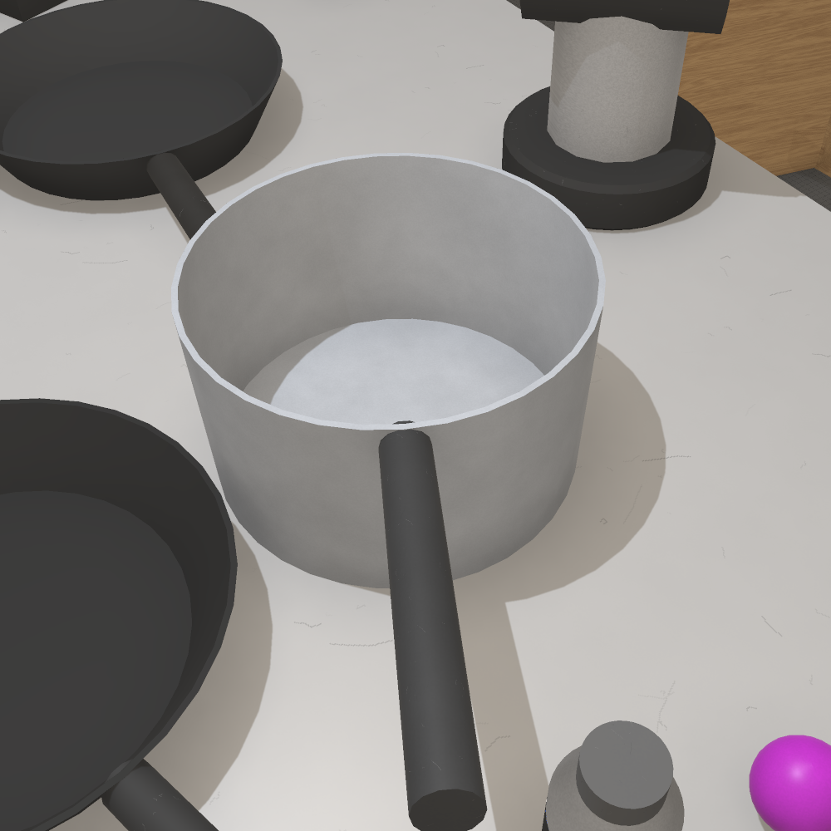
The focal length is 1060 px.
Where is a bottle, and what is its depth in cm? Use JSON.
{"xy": [615, 784], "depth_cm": 33.8}
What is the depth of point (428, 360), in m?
0.612
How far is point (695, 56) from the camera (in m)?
1.575
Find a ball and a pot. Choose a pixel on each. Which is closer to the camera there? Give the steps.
Ball: at (793, 784), depth ≈ 40.0 cm
Pot: at (390, 341), depth ≈ 62.4 cm
Comparison: 40.0 < 62.4
Answer: ball
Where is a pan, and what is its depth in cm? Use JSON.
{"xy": [133, 99], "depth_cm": 82.2}
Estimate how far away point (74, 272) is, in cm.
68.2
